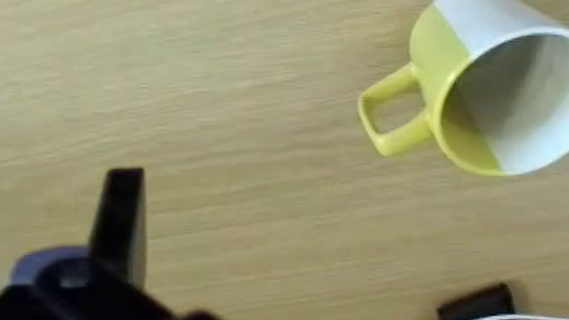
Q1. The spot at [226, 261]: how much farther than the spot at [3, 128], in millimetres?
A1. 103

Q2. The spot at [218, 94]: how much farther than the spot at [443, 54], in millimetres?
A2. 76

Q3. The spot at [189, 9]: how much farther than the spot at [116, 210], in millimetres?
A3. 374

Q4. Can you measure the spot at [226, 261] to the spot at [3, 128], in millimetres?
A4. 205

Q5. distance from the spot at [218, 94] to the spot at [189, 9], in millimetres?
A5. 67

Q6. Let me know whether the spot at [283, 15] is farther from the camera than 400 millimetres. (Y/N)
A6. Y.

